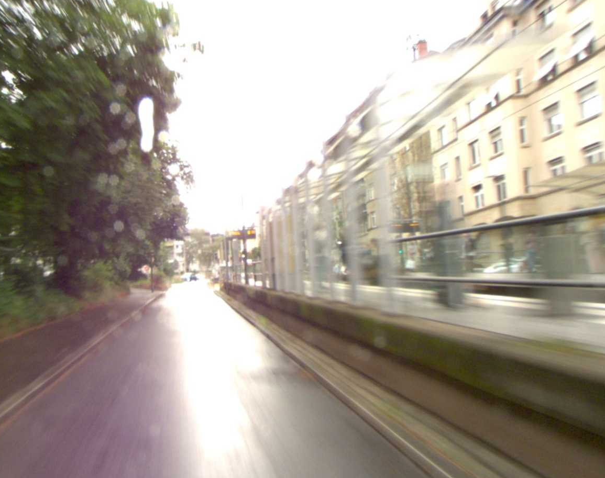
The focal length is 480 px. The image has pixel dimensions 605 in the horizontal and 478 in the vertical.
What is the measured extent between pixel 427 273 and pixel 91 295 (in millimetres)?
19367

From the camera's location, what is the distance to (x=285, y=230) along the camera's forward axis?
39.3 feet

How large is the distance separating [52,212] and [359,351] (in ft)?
43.1

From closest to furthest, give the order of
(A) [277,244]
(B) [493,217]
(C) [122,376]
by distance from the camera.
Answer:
(C) [122,376]
(A) [277,244]
(B) [493,217]

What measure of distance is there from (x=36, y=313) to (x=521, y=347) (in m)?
12.4

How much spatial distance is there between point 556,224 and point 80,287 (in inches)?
1136

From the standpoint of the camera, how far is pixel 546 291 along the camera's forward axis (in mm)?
3681

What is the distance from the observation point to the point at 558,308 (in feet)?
11.5

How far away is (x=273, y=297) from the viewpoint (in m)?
13.0

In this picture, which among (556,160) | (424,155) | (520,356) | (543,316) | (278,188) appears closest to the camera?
(543,316)

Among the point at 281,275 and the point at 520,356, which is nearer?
the point at 520,356

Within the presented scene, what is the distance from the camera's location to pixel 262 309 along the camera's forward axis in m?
15.0

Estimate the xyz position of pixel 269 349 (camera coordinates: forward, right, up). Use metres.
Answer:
(10.28, -0.81, -2.37)

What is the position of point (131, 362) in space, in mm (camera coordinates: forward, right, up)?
(8189, -3181, -2276)

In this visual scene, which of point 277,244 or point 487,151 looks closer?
point 277,244

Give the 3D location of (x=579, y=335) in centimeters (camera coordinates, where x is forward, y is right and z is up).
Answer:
(356, 165, -63)

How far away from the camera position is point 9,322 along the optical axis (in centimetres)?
1019

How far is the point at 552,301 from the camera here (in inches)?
142

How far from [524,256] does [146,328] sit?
1140 cm

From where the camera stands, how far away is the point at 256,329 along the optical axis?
510 inches

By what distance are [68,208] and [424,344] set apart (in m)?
16.9

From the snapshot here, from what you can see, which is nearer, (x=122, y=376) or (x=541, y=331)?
(x=541, y=331)

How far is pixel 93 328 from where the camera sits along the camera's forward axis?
486 inches
